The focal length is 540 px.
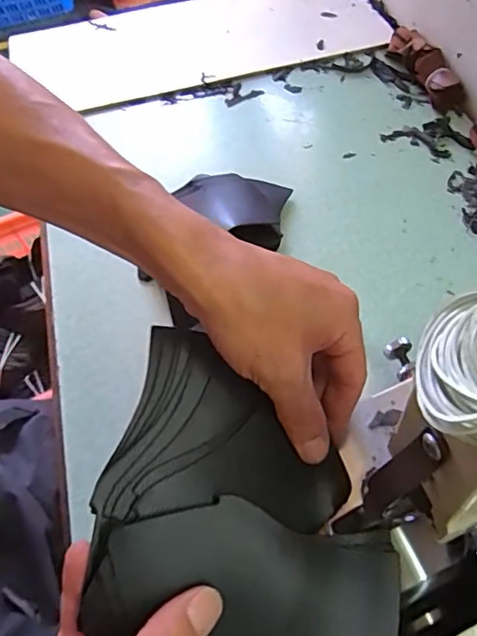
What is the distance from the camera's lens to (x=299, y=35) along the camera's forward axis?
0.798 meters

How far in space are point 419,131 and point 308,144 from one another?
0.494 feet

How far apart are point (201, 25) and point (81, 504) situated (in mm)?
707

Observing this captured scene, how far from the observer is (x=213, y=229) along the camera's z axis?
28.3cm

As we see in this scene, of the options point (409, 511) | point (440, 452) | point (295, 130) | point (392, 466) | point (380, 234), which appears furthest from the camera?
point (295, 130)

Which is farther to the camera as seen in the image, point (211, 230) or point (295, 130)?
point (295, 130)

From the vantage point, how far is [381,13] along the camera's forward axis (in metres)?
0.810

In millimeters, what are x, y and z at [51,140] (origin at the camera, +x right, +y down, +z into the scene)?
(-96, -95, 286)

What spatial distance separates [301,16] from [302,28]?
2.7cm

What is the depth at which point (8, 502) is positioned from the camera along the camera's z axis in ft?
1.545

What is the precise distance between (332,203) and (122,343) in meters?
0.275

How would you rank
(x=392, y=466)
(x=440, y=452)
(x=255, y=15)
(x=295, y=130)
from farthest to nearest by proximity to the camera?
1. (x=255, y=15)
2. (x=295, y=130)
3. (x=392, y=466)
4. (x=440, y=452)

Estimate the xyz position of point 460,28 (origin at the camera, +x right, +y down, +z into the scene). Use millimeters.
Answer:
(301, -393, 651)

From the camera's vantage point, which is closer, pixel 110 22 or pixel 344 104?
pixel 344 104

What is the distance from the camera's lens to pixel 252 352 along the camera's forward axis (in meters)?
0.271

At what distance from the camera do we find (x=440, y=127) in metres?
0.662

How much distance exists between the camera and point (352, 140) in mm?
660

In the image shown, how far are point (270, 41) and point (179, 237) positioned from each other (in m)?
0.672

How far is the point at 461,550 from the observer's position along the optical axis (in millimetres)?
288

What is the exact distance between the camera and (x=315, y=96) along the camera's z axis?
0.734 m

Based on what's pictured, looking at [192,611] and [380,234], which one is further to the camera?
[380,234]

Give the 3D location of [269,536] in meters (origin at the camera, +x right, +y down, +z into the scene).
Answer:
(0.018, 0.102, 0.283)
